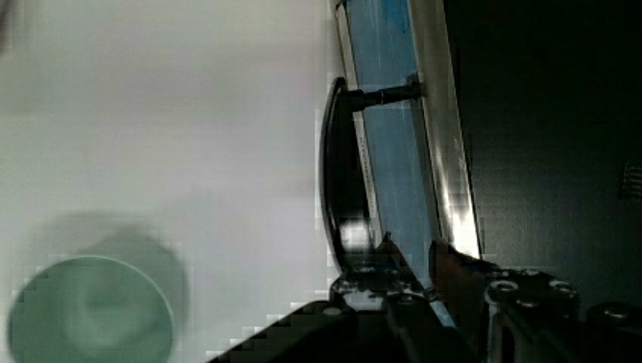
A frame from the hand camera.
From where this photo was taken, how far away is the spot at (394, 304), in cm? Around 11.0 centimeters
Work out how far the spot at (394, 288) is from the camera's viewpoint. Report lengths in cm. Around 12.5 centimeters
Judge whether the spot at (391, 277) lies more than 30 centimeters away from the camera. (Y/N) N
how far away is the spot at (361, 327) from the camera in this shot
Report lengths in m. Around 0.109 meters
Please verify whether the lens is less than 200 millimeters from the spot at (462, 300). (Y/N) Y
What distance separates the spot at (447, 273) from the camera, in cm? Around 15.2 centimeters
